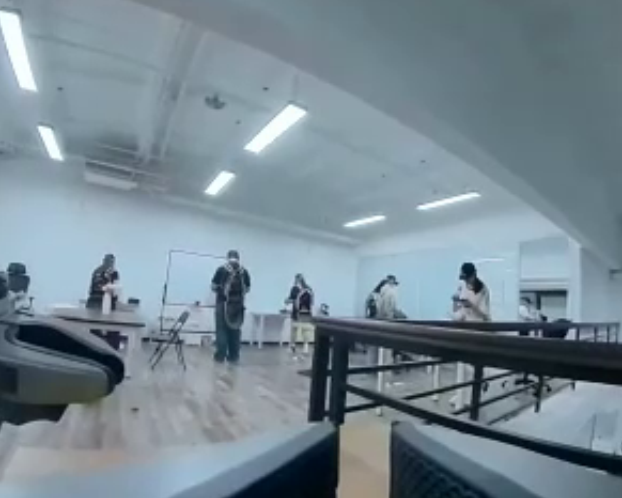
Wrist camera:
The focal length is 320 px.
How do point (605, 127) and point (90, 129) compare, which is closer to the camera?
point (605, 127)

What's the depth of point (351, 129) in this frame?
14.2 feet

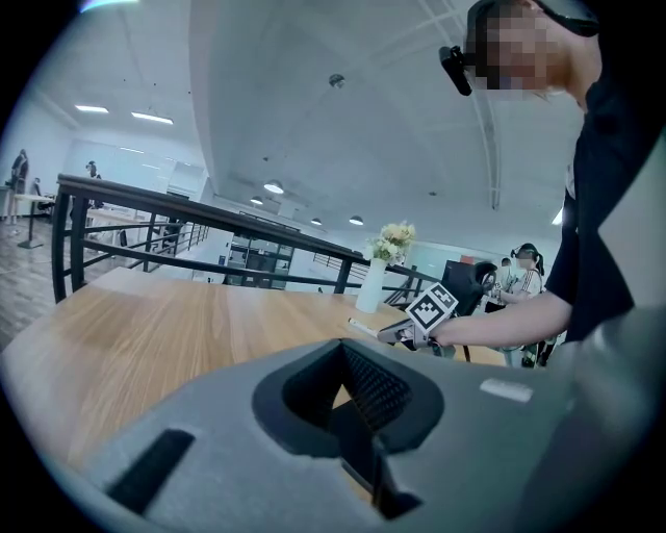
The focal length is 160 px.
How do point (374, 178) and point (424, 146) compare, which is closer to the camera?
point (424, 146)

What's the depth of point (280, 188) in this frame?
11.7 feet

